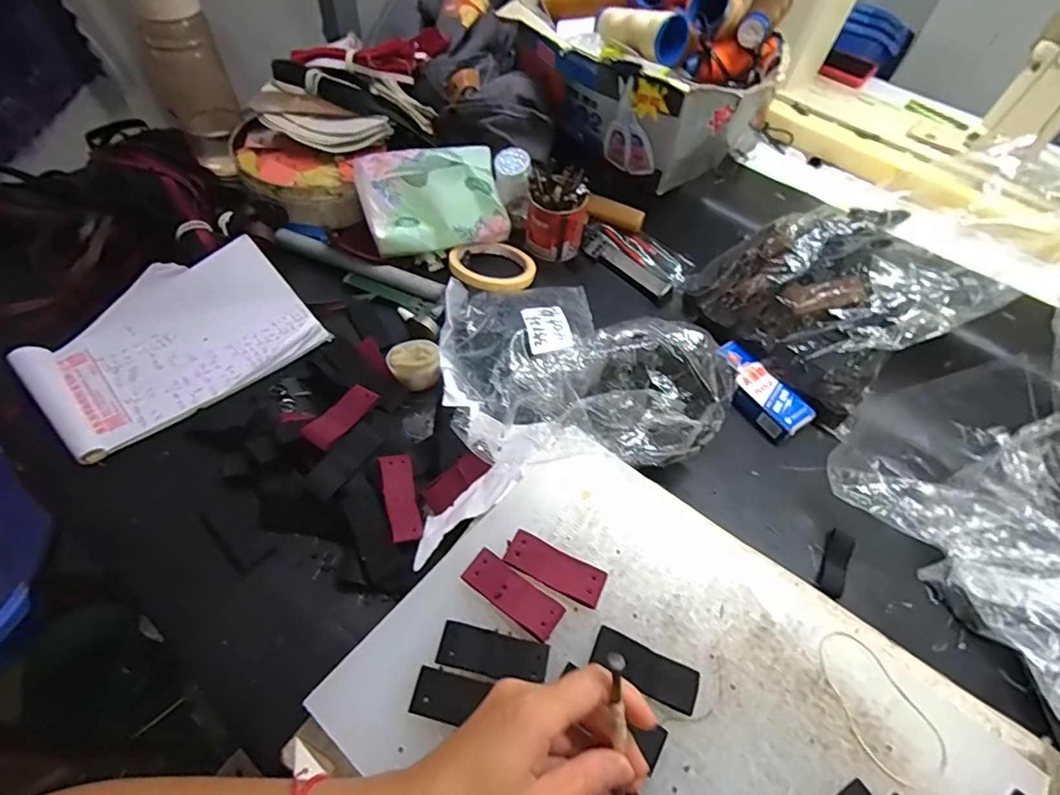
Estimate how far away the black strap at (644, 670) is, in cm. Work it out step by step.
Opposite edges: (594, 644), (697, 695)
True size ≈ 7.1 cm
Size in the image = sqrt((697 - 594)^2 + (695 - 644)^2) = 115 px
Focal length ≈ 520 px
Distance = focal length * true size / size in the image = 520 * 7.1 / 115 = 32.1 cm
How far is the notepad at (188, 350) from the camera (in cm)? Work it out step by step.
Opposite edges: (45, 416), (283, 278)
True size ≈ 24.7 cm
Size in the image = sqrt((283 - 45)^2 + (416 - 278)^2) = 275 px
Distance = focal length * true size / size in the image = 520 * 24.7 / 275 = 46.7 cm
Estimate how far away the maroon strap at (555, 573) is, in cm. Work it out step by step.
Opposite edges: (507, 544), (601, 592)
True size ≈ 7.1 cm
Size in the image = sqrt((601 - 507)^2 + (592 - 544)^2) = 106 px
Distance = focal length * true size / size in the image = 520 * 7.1 / 106 = 34.8 cm
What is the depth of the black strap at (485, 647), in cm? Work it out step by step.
Opposite edges: (440, 641), (546, 668)
True size ≈ 6.8 cm
Size in the image = sqrt((546 - 440)^2 + (668 - 641)^2) = 109 px
Distance = focal length * true size / size in the image = 520 * 6.8 / 109 = 32.4 cm
